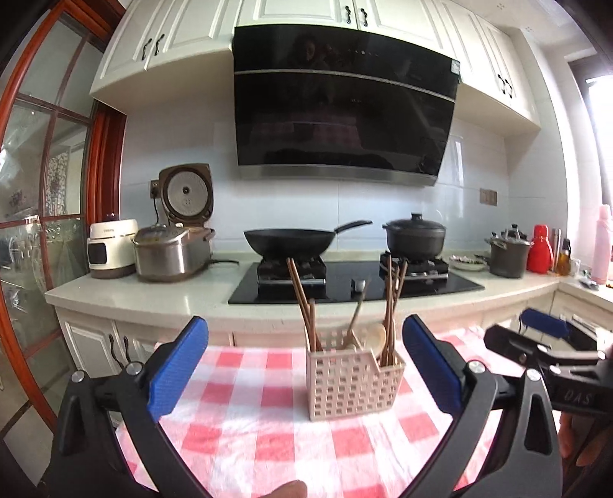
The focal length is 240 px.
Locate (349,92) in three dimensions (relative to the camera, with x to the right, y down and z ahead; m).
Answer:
(0.161, -0.590, 0.721)

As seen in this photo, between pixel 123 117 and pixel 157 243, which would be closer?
pixel 157 243

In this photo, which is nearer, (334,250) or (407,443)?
(407,443)

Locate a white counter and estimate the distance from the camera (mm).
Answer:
(153,291), 611 mm

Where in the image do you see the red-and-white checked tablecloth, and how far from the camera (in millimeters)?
[249, 421], 301 millimeters

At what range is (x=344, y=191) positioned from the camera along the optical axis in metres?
1.05

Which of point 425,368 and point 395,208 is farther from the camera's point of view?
point 395,208

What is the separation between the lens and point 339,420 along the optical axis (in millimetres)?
308

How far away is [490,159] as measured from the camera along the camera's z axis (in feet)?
3.51

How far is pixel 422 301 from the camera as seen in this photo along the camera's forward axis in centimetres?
56.5

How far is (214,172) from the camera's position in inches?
39.10

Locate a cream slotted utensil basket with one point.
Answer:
(353, 379)

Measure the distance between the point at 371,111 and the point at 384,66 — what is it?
0.663ft

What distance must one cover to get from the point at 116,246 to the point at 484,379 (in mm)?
999

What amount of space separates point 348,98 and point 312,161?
29.7cm

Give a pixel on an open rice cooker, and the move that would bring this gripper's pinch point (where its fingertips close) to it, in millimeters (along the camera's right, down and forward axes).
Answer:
[176, 245], offset (-416, -56, 555)

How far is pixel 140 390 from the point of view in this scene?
0.186 ft

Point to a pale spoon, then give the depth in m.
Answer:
(377, 337), 0.334 m

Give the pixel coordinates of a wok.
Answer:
[291,239]

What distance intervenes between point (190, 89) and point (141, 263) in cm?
81.1

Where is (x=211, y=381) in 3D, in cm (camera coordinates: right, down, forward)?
(-18.6, 25.6, 39.2)

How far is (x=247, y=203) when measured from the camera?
1.03 metres

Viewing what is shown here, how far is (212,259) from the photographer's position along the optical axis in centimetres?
99.7
